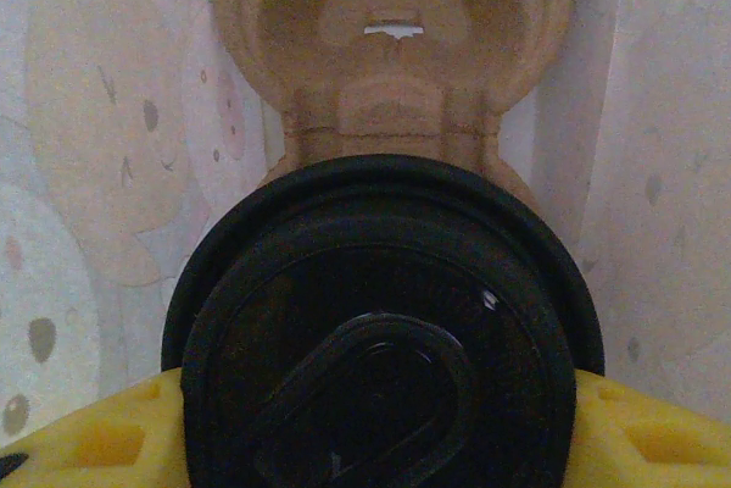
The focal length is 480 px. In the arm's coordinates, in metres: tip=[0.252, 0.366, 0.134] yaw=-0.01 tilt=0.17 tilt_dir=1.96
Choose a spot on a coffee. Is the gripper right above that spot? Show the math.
Coffee: at (381, 347)
Going straight down, the gripper lands at: (388, 398)
Offset right in the image ≈ 0.000 m
Offset up in the image ≈ 0.019 m
Image right, in the arm's axes = (cos(yaw), sin(yaw)) = (cos(-0.01), sin(-0.01)) = (1.000, -0.010)
Image up, in the arm's axes = (-sin(yaw), cos(yaw)) = (0.010, 1.000)
Move = offset right × image right + offset up × image up = 0.000 × (1.000, -0.010) + 0.019 × (0.010, 1.000) = (0.000, 0.019) m
Target = tip + move = (0.252, 0.366) + (0.000, 0.019) = (0.252, 0.385) m
Length of the move = √(0.000² + 0.019²) = 0.019 m
Lined up (within 0.02 m)? 0.019 < 0.02, so yes
